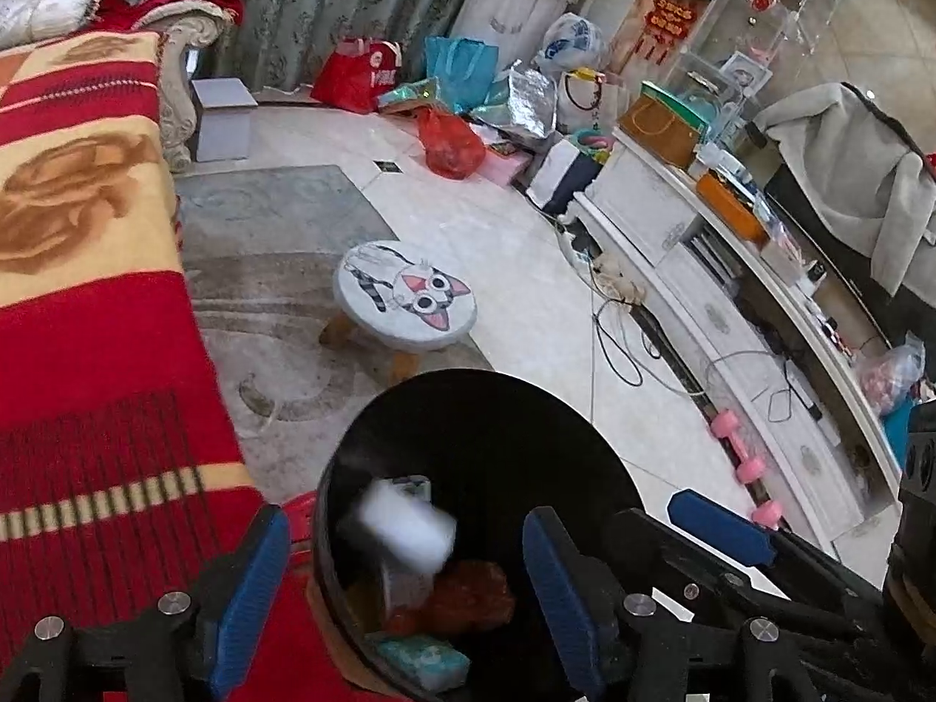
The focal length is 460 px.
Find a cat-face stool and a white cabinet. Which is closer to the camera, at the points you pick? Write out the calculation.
Cat-face stool: at (404, 293), depth ≈ 79.0 cm
White cabinet: at (707, 248), depth ≈ 117.8 cm
Comparison: 79.0 < 117.8
Closer to the camera: cat-face stool
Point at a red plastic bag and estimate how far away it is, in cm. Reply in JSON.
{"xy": [471, 592], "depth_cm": 35.4}
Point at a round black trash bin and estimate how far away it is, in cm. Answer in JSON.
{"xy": [478, 404], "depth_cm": 29.6}
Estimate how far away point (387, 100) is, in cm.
170.1
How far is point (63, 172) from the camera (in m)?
0.252
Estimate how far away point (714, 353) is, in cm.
119.8
